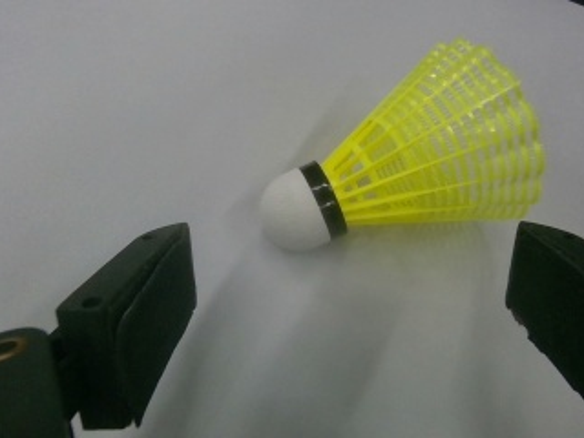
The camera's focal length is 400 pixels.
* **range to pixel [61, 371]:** 62 millimetres.
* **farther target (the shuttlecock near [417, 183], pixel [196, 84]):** Pixel [196, 84].
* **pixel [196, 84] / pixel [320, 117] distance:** 58 millimetres.
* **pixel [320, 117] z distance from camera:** 177 millimetres.
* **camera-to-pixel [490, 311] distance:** 135 millimetres.
